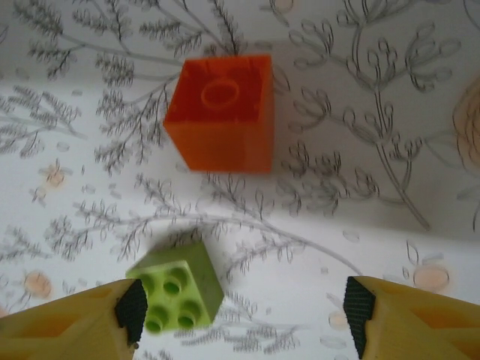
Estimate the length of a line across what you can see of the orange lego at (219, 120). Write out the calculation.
True size ≈ 4.0 cm
Opposite edges: (219, 57), (219, 172)
Apparent size = 172 - 57 = 115 px
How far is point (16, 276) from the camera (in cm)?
16.9
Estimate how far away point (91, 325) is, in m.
0.063
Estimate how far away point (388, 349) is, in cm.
6.9
